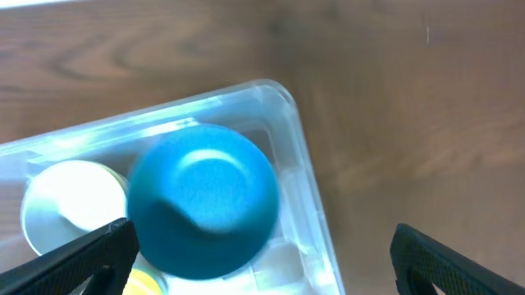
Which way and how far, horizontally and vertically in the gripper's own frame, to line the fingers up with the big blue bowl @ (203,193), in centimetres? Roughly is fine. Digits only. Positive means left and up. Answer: [+7, -12]
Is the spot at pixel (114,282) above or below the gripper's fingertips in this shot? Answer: below
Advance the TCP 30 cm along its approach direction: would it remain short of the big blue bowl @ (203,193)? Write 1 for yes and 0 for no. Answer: 0
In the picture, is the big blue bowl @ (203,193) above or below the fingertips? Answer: above
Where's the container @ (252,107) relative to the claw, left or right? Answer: left
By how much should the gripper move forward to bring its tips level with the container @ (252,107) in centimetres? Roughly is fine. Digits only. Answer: 23
